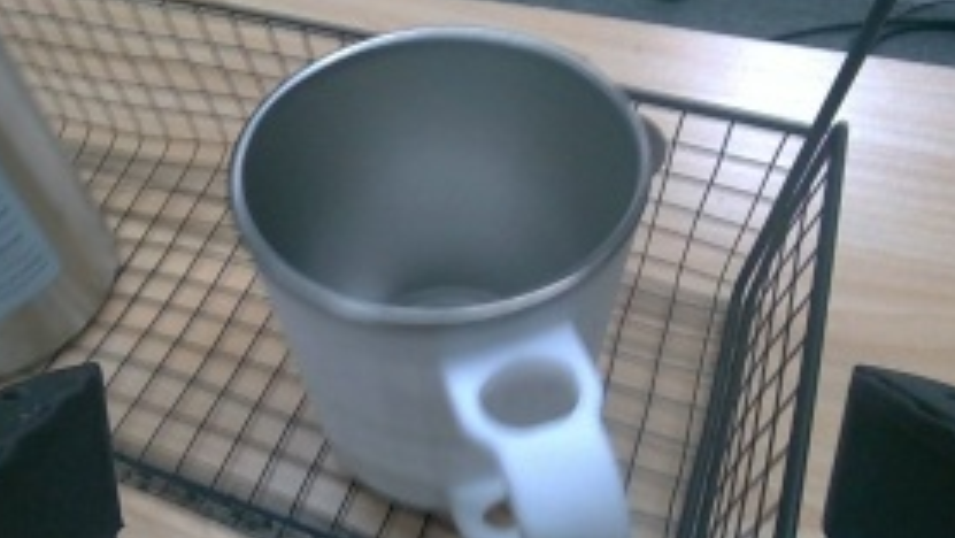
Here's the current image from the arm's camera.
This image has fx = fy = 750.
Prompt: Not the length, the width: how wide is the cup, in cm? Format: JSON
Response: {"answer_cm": 6.7}

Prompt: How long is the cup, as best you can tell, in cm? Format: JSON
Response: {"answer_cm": 12.1}

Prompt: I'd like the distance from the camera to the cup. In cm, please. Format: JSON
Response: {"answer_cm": 20.8}

